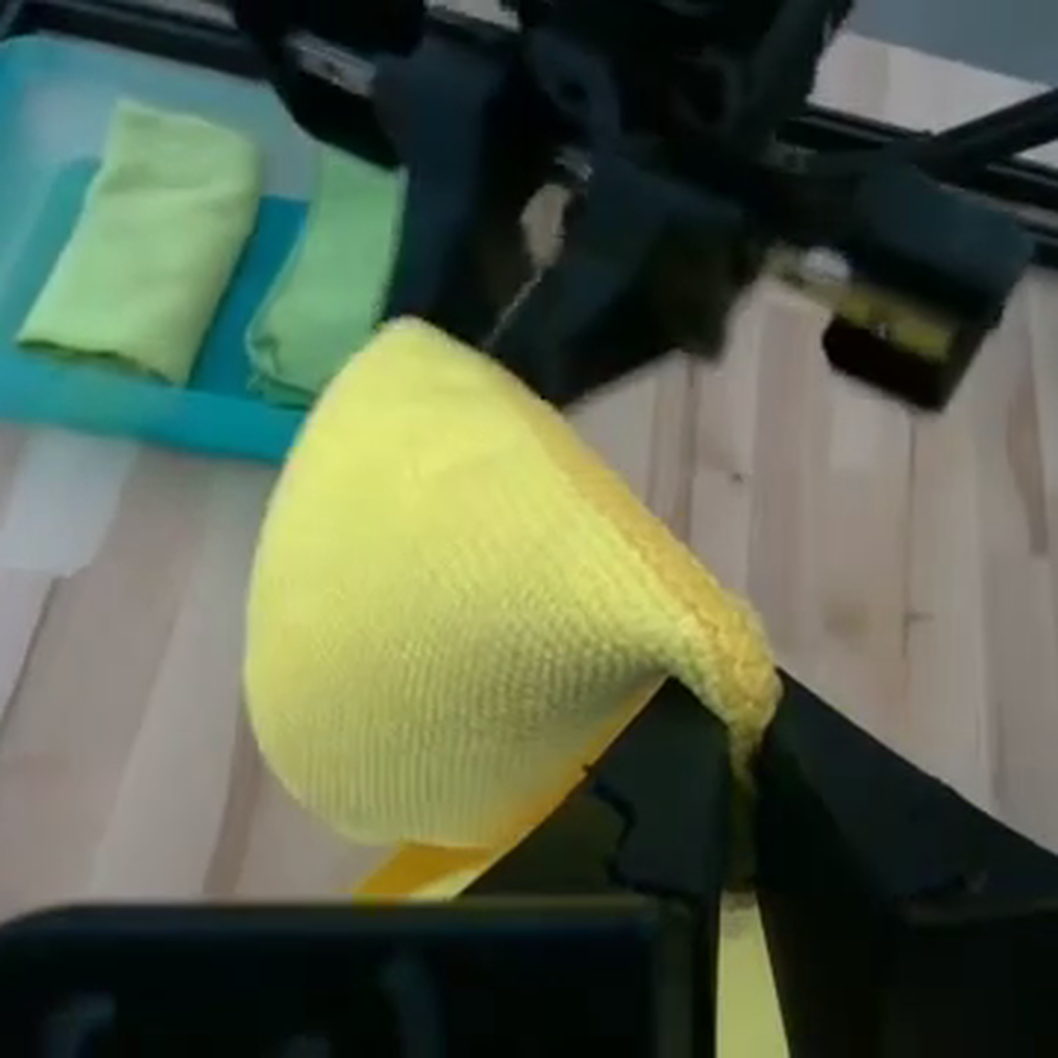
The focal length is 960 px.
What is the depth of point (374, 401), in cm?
14.7
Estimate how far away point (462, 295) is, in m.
0.195
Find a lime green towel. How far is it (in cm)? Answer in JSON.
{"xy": [127, 298], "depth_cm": 44.2}
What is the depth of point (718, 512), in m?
0.508
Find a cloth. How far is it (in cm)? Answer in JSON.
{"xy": [480, 601], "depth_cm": 11.6}
